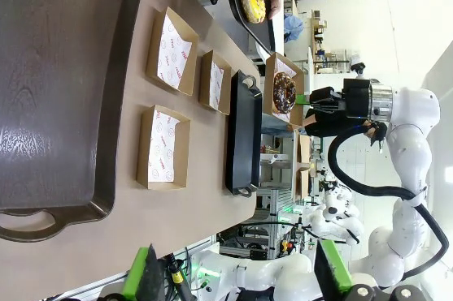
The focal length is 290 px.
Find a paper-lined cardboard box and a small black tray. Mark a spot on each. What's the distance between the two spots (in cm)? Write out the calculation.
Paper-lined cardboard box: at (185, 35), depth ≈ 59.2 cm
Small black tray: at (244, 169), depth ≈ 101.0 cm
Gap in the image plane ≈ 33.7 cm
Depth gap = 101.0 − 59.2 = 41.8 cm
Straight-line distance = √(gap in the image plane² + depth gap²) = √(33.7² + 41.8²) = 53.7 cm
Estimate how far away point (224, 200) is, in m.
0.86
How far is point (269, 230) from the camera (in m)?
2.48
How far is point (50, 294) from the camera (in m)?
0.29
